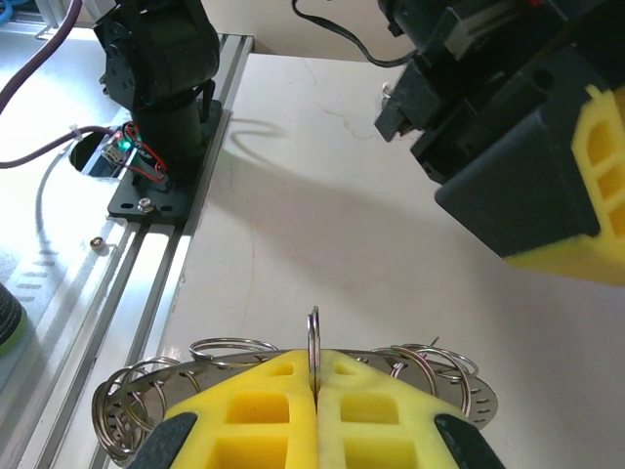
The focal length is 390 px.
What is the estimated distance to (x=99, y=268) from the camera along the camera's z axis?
304mm

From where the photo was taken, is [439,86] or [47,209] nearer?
[439,86]

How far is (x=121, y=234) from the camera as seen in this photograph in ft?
1.07

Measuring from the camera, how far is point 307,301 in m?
0.30

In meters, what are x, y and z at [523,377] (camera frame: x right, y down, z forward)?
(0.150, 0.101, 0.267)

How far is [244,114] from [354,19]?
26.0 centimetres

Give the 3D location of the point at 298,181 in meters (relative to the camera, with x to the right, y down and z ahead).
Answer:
(-0.012, -0.054, 0.388)

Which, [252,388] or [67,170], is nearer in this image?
[252,388]

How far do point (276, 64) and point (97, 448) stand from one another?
0.51m

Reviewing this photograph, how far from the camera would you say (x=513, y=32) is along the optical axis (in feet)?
0.37

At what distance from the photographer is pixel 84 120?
1.427 feet

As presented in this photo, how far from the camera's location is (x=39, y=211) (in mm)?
339

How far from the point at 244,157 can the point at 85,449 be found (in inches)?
11.23

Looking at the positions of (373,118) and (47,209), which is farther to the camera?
(373,118)

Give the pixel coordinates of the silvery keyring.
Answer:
(137, 391)

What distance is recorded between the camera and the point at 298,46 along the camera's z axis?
61.9 centimetres

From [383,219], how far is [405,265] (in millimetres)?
55

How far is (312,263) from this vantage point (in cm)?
32.1
